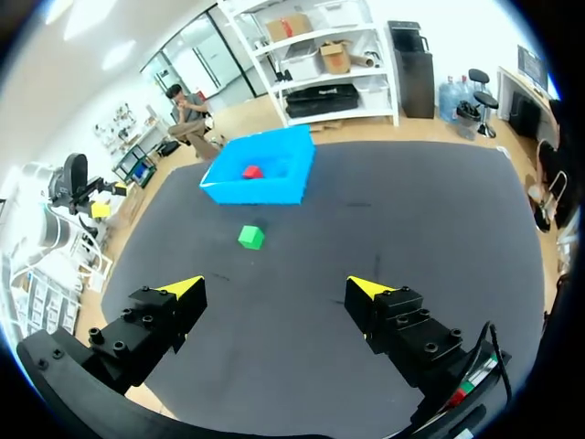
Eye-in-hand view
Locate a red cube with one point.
[251, 170]
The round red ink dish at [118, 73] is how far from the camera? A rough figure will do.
There isn't a round red ink dish in this view.
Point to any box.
[260, 192]
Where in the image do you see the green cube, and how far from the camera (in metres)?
[251, 236], 0.32 meters
